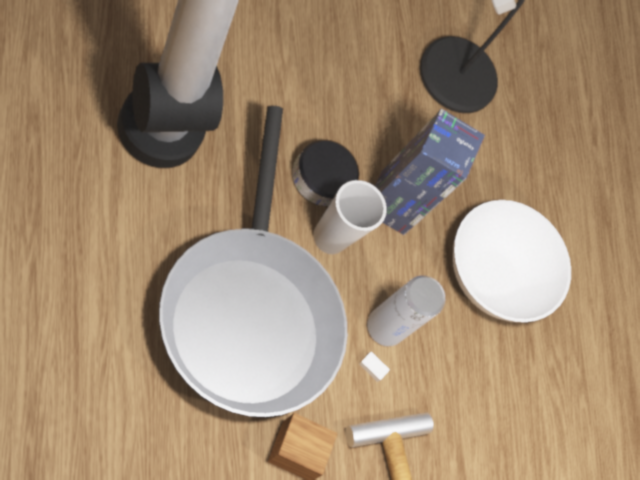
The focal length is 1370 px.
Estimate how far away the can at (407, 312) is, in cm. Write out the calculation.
Real size ≈ 5.2 cm
Edges: (393, 294), (418, 327)
Apparent size = √((418 − 393)² + (327 − 294)²) = 41 px
Distance = focal length × real size / apparent size = 1370 × 5.2 / 41 = 173.8 cm
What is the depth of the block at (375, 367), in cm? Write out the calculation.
Real size ≈ 3.3 cm
Edges: (365, 357), (383, 376)
Apparent size = √((383 − 365)² + (376 − 357)²) = 26 px
Distance = focal length × real size / apparent size = 1370 × 3.3 / 26 = 173.9 cm
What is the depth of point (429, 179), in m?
1.71
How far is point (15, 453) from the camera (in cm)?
156.8
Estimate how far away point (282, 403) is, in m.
1.68
